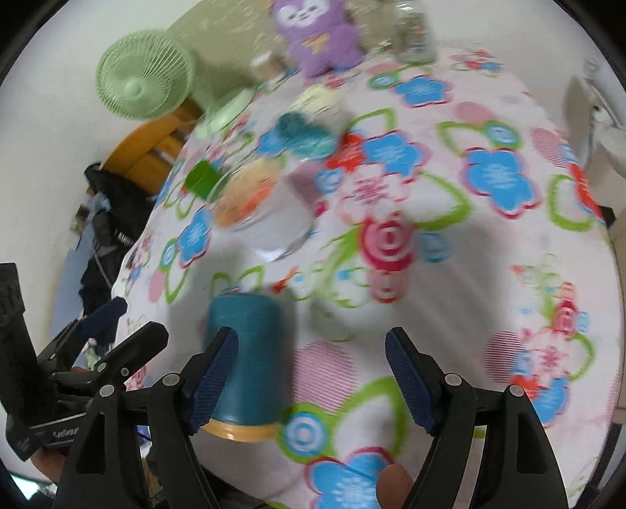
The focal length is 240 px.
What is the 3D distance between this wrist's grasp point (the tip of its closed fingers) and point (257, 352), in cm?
5.3

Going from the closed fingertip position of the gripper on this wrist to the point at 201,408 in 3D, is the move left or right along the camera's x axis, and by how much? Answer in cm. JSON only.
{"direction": "left", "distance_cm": 4.0}

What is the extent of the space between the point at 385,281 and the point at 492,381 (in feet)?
0.371

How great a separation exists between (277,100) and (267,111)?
0.120 ft

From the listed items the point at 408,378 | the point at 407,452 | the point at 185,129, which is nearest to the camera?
the point at 408,378

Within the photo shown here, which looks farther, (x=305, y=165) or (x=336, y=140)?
(x=305, y=165)

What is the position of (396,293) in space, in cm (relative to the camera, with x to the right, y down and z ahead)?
(6.4, 1.9, 17.1)

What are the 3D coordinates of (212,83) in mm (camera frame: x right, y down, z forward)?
(-258, -481, 451)

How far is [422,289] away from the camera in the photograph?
163 millimetres

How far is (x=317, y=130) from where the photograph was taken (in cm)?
26.2

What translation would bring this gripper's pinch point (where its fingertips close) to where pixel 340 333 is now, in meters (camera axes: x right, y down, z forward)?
(0.021, 0.013, 0.050)

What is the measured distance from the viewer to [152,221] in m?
0.413

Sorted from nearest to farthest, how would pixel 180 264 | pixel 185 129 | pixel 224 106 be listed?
pixel 180 264 < pixel 224 106 < pixel 185 129

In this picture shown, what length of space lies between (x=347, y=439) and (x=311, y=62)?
530mm

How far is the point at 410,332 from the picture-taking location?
157 mm

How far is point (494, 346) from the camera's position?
12.5 cm

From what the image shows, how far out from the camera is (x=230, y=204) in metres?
0.211

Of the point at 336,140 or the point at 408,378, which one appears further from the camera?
the point at 336,140

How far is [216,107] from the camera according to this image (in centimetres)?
42.9

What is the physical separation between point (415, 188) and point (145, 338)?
0.770ft

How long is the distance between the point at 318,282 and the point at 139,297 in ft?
1.099

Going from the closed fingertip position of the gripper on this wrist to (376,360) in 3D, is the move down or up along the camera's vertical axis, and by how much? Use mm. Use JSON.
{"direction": "down", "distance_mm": 30}

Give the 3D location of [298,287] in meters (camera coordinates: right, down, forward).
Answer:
(-0.011, 0.017, 0.209)

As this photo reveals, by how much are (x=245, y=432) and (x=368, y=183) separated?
9.10 inches

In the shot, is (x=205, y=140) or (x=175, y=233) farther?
(x=205, y=140)

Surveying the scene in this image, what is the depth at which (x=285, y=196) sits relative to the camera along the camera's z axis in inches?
6.90

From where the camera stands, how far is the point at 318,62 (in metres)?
0.316
